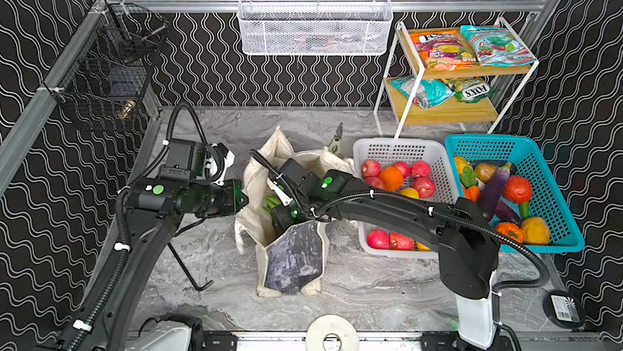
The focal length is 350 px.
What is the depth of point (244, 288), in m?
0.85
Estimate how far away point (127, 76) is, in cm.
92.7
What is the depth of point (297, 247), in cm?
73.3
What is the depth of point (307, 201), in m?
0.63
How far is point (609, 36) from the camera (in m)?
0.76
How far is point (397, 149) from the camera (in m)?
1.02
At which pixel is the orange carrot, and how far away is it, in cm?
(469, 177), 100.0 cm
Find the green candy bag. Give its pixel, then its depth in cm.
(471, 90), 102.1 cm
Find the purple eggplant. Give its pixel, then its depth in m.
(493, 189), 0.959 m
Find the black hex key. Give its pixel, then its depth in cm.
(210, 282), 85.8 cm
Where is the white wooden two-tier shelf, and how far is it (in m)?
(468, 73), 0.842 m
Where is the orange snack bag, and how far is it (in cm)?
(444, 50), 84.4 cm
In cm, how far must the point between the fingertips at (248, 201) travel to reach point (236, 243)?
9.3
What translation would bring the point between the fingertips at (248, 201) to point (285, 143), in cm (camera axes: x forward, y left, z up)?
5.4, -7.9, 12.7
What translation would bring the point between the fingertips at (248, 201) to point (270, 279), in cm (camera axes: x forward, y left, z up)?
-0.4, -4.8, -16.9
